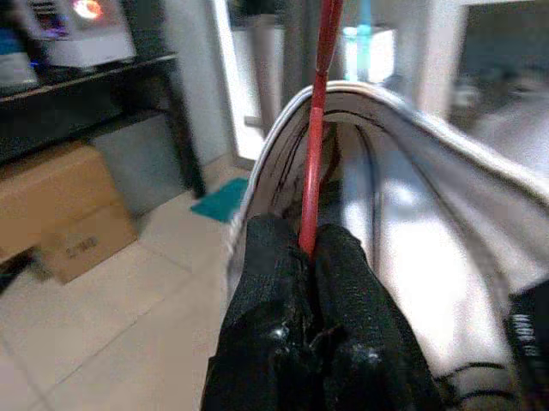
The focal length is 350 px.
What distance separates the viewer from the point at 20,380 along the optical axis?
93.6 centimetres

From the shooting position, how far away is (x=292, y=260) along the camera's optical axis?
7.1 centimetres

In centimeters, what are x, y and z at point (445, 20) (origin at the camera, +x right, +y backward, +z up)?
(32.7, -66.7, 34.7)

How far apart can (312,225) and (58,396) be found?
109.8 centimetres

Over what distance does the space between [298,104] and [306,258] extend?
66 mm

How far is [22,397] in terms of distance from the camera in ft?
2.95

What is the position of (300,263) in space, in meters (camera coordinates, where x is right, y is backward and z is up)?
(0.005, -0.071, -0.013)

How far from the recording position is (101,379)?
900 mm

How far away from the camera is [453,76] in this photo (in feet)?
2.42

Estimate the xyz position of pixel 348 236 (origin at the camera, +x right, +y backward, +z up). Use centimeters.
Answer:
(1.8, -8.7, -0.9)

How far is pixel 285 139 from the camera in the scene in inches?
5.17

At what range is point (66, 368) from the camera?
94.1 cm

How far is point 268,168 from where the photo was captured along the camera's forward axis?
13.8 centimetres

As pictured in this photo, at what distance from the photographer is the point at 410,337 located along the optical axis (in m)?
0.06
